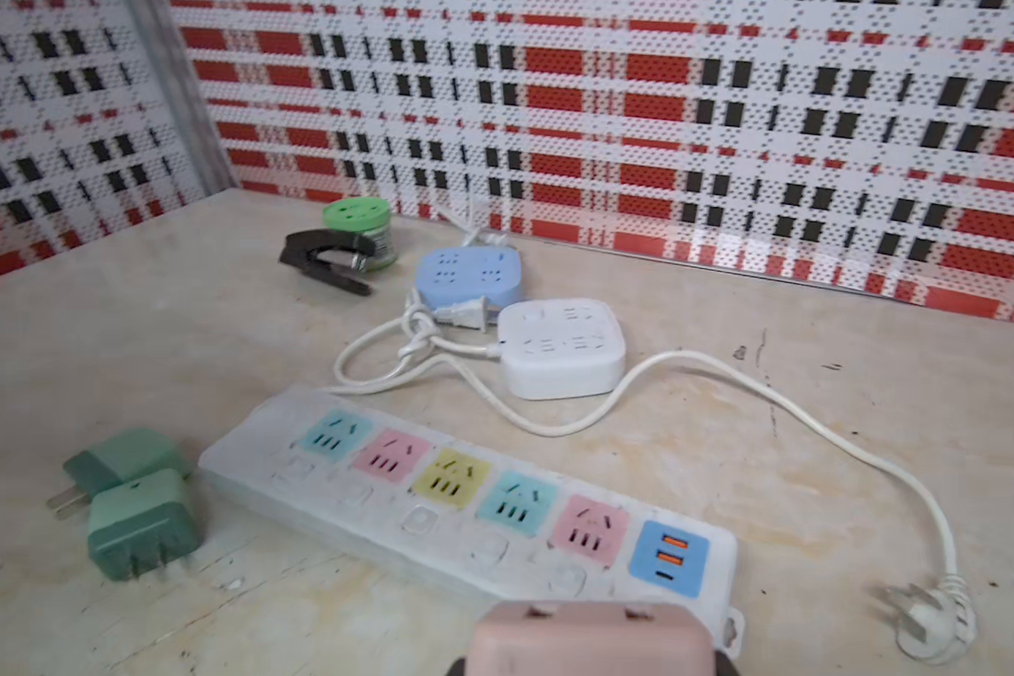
To grasp the power strip at (x=438, y=508), the gripper must open about 3.0in.
The actual length of the power strip at (x=438, y=508) is close to 11.9in.
The camera sees the power strip at (x=438, y=508) at a depth of 10.3in.
